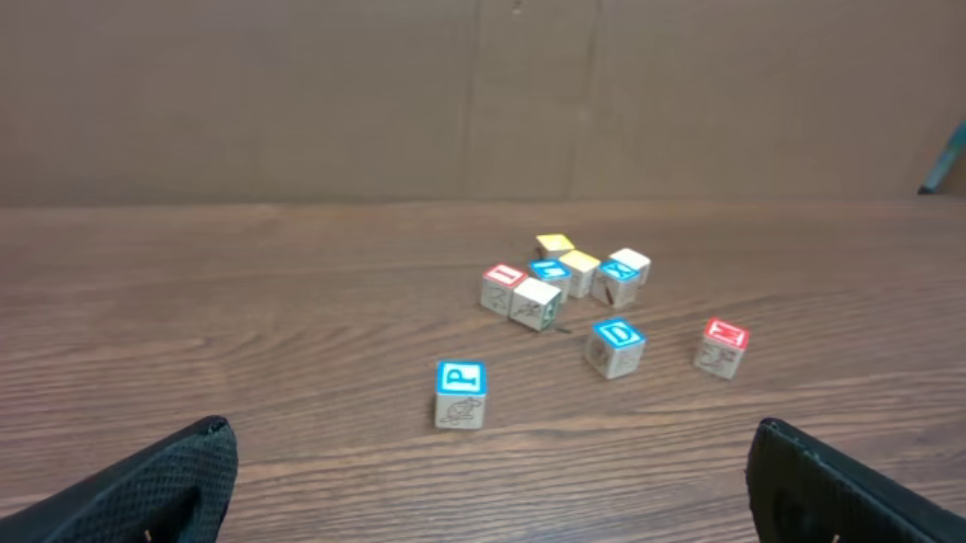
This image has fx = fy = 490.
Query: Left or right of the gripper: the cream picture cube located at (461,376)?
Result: left
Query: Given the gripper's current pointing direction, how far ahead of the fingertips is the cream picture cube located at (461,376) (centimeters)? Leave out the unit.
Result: 18
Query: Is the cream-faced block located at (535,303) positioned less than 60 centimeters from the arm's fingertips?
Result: Yes
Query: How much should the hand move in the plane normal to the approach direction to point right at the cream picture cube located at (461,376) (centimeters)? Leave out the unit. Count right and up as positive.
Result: -1, -12
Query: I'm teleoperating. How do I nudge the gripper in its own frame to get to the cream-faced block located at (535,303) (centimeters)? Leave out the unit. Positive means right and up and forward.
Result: 4, -12, 27
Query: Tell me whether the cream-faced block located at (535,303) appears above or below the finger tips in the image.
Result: Above
